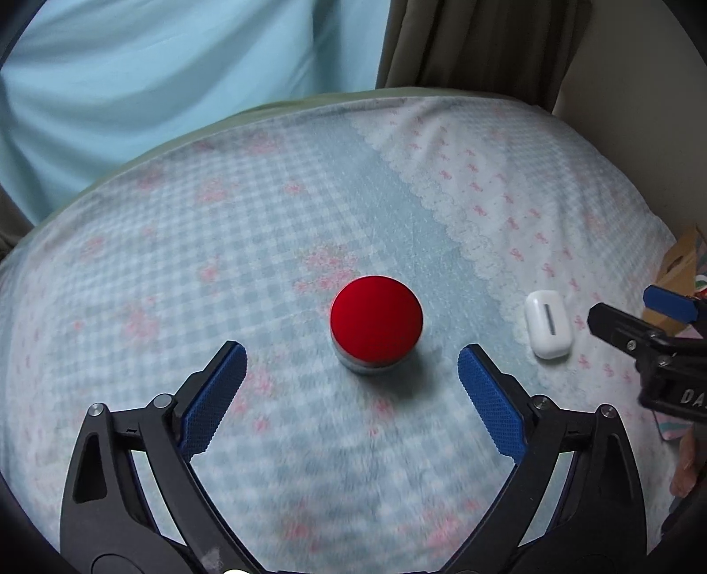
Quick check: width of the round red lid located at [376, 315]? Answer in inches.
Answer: 2.0 in.
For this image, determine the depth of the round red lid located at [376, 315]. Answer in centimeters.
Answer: 14.8 cm.
